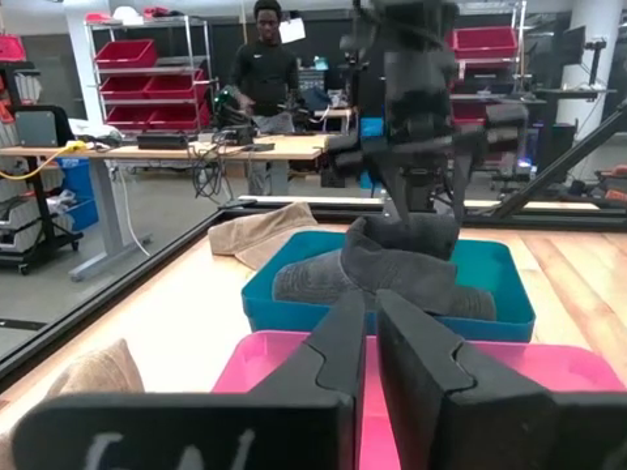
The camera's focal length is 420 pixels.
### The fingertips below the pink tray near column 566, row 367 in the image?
no

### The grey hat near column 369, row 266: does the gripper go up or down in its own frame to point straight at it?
down

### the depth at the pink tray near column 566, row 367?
29.4 cm

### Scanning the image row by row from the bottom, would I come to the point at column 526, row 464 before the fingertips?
yes

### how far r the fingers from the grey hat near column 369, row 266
27.7 cm

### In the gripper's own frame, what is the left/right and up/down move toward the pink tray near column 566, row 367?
15.3 cm to the right, 13.0 cm down

